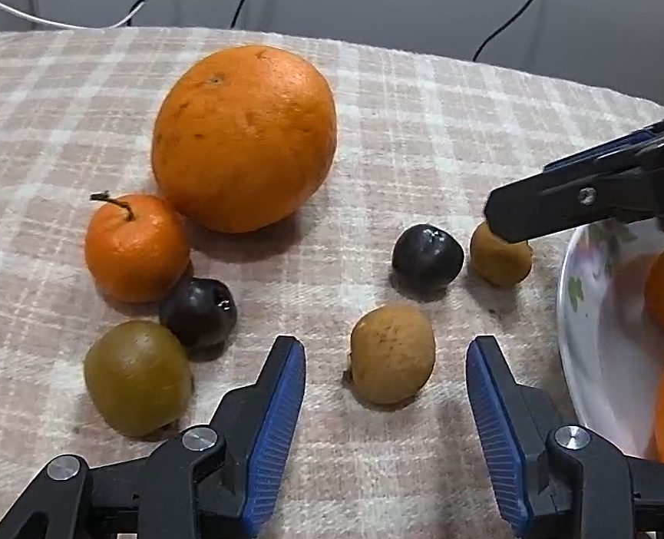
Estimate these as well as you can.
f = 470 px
Am I right that the surface at <503, 209> is closer to the camera than the surface at <509, 265>, or not? Format: JSON
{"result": true}
Estimate depth: the surface at <248, 340>. Measure in millimeters. Format: JSON
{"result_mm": 155}
What's the range from the camera to the surface at <447, 155>? Measure in millimeters. Format: JSON
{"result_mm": 228}
What's the distance between the surface at <248, 340> and the surface at <447, 155>? Measure in millimeters. Format: JSON
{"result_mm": 139}
Say whether the surface at <215, 194> is located less than 110 millimeters from the camera that shot this. Format: JSON
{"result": false}
Give me the direct distance from the surface at <215, 194> to the surface at <224, 206>. Measure in millimeters. Format: JSON
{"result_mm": 5}
How far does the camera sit from the surface at <234, 356>? Measure in millimeters. Format: JSON
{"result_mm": 151}
